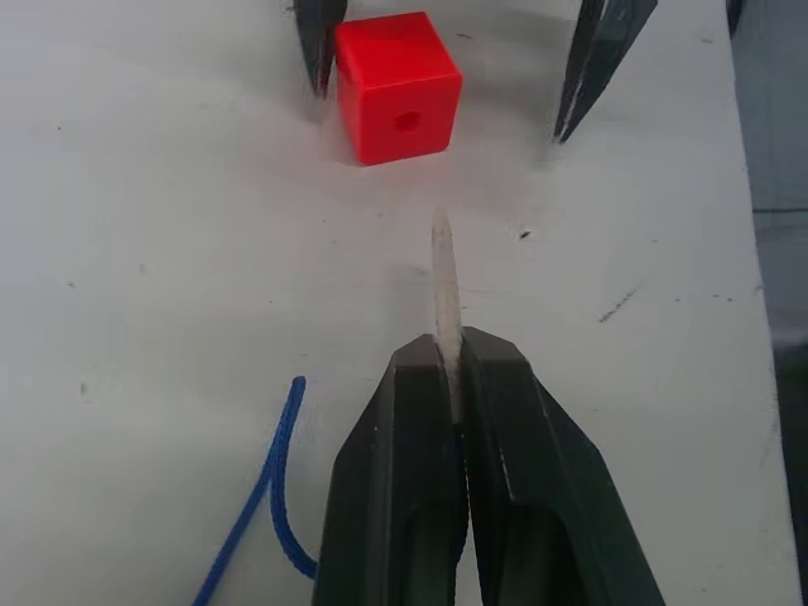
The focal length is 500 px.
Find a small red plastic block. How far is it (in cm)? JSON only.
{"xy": [399, 82], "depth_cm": 12.8}
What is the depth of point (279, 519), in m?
0.106
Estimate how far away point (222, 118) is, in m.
0.154
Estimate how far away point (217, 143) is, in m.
0.149
